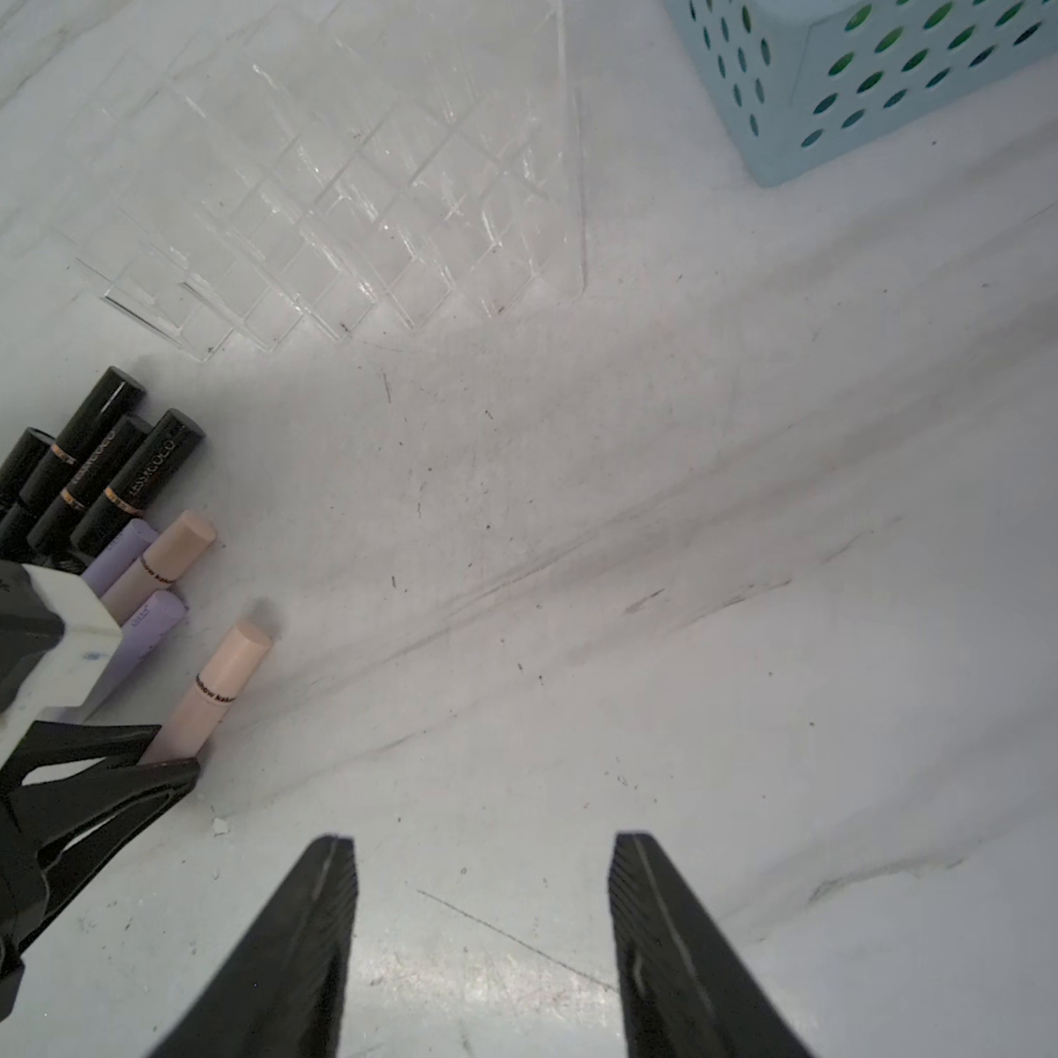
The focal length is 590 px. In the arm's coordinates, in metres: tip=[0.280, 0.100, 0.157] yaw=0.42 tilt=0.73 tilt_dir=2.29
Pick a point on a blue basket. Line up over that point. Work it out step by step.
Blue basket: at (803, 111)
Where the gripper would land: (577, 756)
Offset right in the image ~ 0.091 m
Offset up in the image ~ 0.210 m
Image right, in the arm's axes = (cos(yaw), sin(yaw)) = (cos(0.42), sin(0.42)) = (0.913, 0.408)
Image up, in the arm's axes = (-sin(yaw), cos(yaw)) = (-0.408, 0.913)
Move = offset right * image right + offset up * image up = 0.091 * (0.913, 0.408) + 0.210 * (-0.408, 0.913) = (-0.003, 0.229) m
New position = tip + move = (0.280, 0.100) + (-0.003, 0.229) = (0.277, 0.329) m
Length of the move = sqrt((-0.003)**2 + 0.229**2) = 0.229 m
Lined up already (within 0.02 m)? 0.229 >= 0.02, so no
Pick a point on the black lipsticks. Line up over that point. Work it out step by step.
Black lipsticks: at (98, 459)
Where the gripper would land: (577, 756)
Offset right in the image ~ -0.233 m
Offset up in the image ~ 0.126 m
Image right, in the arm's axes = (cos(yaw), sin(yaw)) = (cos(0.42), sin(0.42)) = (0.913, 0.408)
Image up, in the arm's axes = (-sin(yaw), cos(yaw)) = (-0.408, 0.913)
Move = offset right * image right + offset up * image up = -0.233 * (0.913, 0.408) + 0.126 * (-0.408, 0.913) = (-0.264, 0.020) m
New position = tip + move = (0.280, 0.100) + (-0.264, 0.020) = (0.016, 0.120) m
Length of the move = sqrt((-0.264)**2 + 0.020**2) = 0.265 m
Lined up already (within 0.02 m)? 0.265 >= 0.02, so no
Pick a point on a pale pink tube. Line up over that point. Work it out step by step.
Pale pink tube: at (228, 681)
Where the gripper would land: (577, 756)
Offset right in the image ~ -0.154 m
Offset up in the image ~ 0.025 m
Image right, in the arm's axes = (cos(yaw), sin(yaw)) = (cos(0.42), sin(0.42)) = (0.913, 0.408)
Image up, in the arm's axes = (-sin(yaw), cos(yaw)) = (-0.408, 0.913)
Move = offset right * image right + offset up * image up = -0.154 * (0.913, 0.408) + 0.025 * (-0.408, 0.913) = (-0.151, -0.040) m
New position = tip + move = (0.280, 0.100) + (-0.151, -0.040) = (0.129, 0.060) m
Length of the move = sqrt((-0.151)**2 + (-0.040)**2) = 0.156 m
Lined up already (within 0.02 m)? 0.156 >= 0.02, so no
